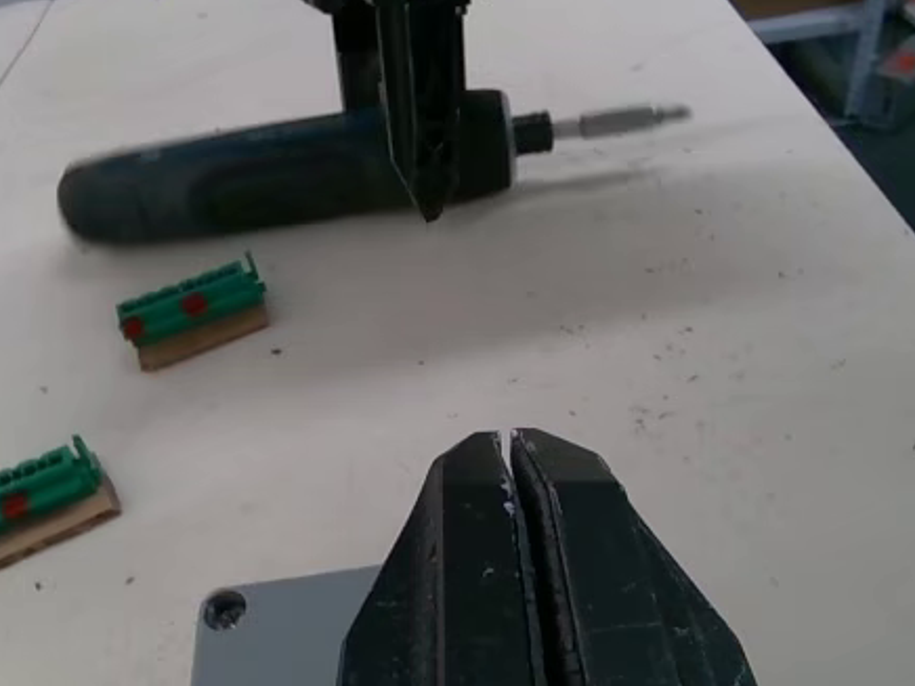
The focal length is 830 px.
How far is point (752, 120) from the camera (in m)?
0.335
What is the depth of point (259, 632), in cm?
14.0
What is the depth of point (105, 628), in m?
0.207
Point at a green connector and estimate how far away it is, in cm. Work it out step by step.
Location: (154, 317)
Edges: (120, 330), (259, 277)
Span in pixels = √((259 − 120)² + (330 − 277)²) = 149 px
Real span ≈ 4.9 cm
Distance = focal length × real span ÷ span in pixels = 830 × 4.9 ÷ 149 = 27.3 cm
